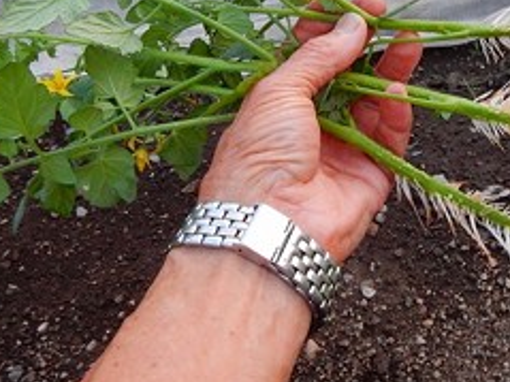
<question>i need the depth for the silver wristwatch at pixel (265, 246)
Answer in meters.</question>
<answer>0.591 meters</answer>
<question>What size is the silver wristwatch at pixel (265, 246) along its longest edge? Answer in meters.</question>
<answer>0.064 meters</answer>
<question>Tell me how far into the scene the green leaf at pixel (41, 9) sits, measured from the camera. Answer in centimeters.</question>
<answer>61.2 centimeters</answer>
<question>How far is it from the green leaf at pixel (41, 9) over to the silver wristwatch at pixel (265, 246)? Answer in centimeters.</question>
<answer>13.4 centimeters</answer>
